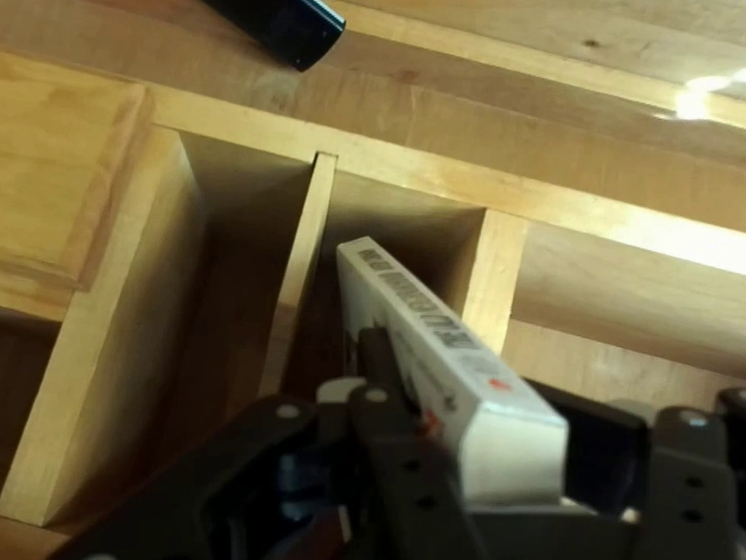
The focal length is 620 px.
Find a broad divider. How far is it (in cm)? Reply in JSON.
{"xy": [101, 361], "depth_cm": 23.2}
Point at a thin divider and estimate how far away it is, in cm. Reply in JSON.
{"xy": [303, 261], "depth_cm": 24.1}
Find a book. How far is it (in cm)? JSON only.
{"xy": [441, 327], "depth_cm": 14.8}
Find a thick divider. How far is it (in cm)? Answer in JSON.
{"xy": [495, 277], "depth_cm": 24.2}
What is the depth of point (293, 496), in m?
0.12
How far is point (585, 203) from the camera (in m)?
0.25
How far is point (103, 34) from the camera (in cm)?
42.4
